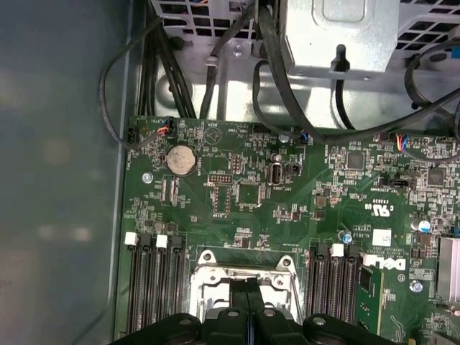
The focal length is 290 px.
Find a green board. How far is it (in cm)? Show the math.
Location: (358, 188)
Edge pixels: (123, 210), (437, 245)
Size in pixels = sqrt((437 - 123)^2 + (245 - 210)^2) = 316 px
Physical size: about 22.4 cm
Depth = focal length * physical size / size in pixels = 290 * 22.4 / 316 = 20.6 cm
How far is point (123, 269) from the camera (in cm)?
19.9
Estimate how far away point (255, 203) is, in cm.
20.2
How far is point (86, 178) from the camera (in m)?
0.155
